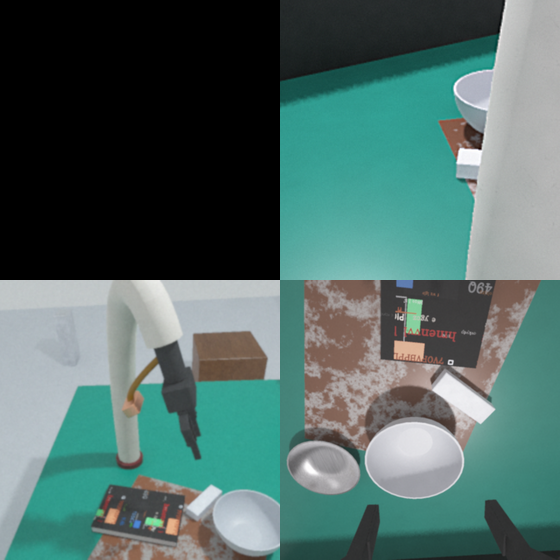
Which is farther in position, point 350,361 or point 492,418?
point 492,418

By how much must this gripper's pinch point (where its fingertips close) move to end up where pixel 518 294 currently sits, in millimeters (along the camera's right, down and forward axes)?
(137, -247, 168)

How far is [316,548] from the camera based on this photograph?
2.104 feet

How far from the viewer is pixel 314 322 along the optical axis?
0.335 metres

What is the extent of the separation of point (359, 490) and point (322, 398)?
245 millimetres

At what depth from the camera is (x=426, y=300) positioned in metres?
0.301

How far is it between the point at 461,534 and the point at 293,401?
1.777ft

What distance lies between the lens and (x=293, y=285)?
0.311 meters

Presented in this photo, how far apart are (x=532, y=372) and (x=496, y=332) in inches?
3.89

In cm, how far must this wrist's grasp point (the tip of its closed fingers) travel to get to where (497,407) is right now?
30.7

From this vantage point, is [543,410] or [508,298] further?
[543,410]

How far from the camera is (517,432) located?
43.5 cm

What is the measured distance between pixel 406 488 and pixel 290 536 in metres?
0.428

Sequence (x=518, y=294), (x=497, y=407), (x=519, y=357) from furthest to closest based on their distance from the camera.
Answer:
(x=497, y=407), (x=519, y=357), (x=518, y=294)

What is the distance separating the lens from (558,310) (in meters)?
0.325

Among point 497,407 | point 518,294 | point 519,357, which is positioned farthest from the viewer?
point 497,407

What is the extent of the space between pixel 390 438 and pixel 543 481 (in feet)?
1.214

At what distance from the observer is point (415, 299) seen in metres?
0.301

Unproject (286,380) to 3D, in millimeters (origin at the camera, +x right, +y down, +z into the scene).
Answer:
(-238, -70, 382)

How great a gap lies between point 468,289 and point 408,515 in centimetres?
51.8

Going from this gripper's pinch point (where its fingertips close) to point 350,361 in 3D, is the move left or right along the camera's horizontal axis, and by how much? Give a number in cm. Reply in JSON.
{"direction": "left", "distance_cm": 12.6}

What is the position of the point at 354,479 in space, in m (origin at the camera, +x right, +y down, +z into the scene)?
(-0.145, 0.132, 0.471)

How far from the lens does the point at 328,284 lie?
309 mm

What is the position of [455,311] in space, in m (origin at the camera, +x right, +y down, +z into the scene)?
(0.051, -0.156, 0.308)

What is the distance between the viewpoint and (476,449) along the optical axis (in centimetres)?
45.6

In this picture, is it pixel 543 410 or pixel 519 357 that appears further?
pixel 543 410
